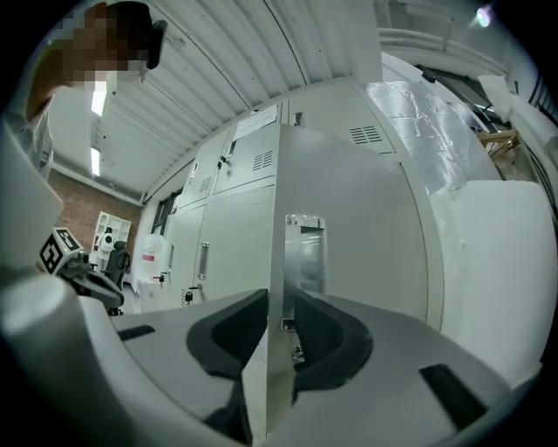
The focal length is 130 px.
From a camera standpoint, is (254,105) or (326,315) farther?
(254,105)

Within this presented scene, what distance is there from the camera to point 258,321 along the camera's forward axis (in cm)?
8.8

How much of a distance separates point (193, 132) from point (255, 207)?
2.23 m

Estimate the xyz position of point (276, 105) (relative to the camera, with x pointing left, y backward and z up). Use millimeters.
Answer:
(17, -465, 528)

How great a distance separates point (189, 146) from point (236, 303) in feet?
8.86

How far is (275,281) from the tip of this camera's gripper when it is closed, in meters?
0.01

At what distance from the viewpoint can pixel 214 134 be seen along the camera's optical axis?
159.0 cm

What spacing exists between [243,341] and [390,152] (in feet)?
1.27

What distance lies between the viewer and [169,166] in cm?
219.9

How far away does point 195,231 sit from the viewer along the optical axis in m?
0.43

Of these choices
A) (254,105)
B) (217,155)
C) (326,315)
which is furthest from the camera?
(254,105)

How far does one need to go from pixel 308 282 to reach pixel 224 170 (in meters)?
0.50

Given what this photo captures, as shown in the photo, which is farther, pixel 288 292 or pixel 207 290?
pixel 207 290

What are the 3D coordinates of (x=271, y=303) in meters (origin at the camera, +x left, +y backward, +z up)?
(0.008, -0.111, -0.072)

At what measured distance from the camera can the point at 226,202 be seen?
39.8 centimetres

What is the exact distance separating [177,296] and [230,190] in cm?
45.7

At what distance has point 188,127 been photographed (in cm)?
145.0

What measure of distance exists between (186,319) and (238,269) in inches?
10.57

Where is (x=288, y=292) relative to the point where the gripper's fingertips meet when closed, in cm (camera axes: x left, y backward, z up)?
(-1.4, -0.9, -1.0)

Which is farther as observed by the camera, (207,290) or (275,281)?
(207,290)

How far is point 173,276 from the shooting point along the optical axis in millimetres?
440

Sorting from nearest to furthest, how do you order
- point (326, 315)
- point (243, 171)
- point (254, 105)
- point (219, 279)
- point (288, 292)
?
point (326, 315), point (288, 292), point (219, 279), point (243, 171), point (254, 105)

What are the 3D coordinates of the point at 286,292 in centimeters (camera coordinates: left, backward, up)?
(-0.5, -11.5, -6.4)

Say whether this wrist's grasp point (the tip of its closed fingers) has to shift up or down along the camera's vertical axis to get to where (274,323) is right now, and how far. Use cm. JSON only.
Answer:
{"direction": "down", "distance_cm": 4.1}

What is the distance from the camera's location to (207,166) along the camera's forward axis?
1.819ft

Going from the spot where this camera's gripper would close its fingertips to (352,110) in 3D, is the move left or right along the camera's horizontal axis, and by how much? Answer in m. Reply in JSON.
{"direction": "right", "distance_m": 0.222}

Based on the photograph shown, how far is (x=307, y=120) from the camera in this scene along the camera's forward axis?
13.95 inches
